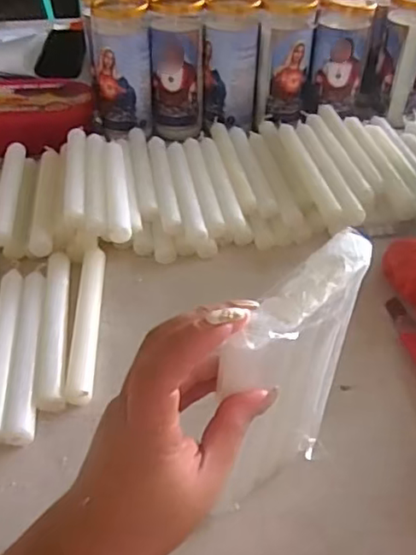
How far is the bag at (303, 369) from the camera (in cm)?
37.0
